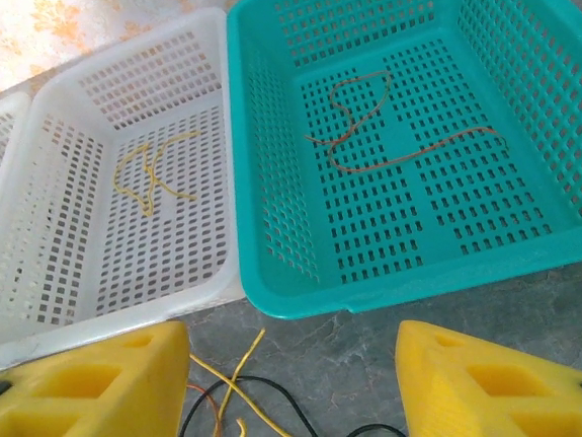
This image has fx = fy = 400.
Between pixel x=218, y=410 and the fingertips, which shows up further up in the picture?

In the picture, the fingertips appear further up.

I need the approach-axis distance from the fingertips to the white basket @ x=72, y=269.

10.7 inches along the approach axis.

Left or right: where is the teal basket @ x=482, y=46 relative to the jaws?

For the teal basket @ x=482, y=46, it's right.

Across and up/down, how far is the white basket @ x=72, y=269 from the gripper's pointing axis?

The gripper should go 9.2 inches left and 7.3 inches down.

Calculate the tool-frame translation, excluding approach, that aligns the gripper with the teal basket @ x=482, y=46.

To line the gripper up with the teal basket @ x=482, y=46 in its own frame, it should move 7.3 inches right and 1.2 inches up.

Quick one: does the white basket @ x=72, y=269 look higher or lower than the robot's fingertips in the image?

In the image, the white basket @ x=72, y=269 appears higher than the robot's fingertips.

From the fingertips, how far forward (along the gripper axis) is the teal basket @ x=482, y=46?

Approx. 13.3 inches.

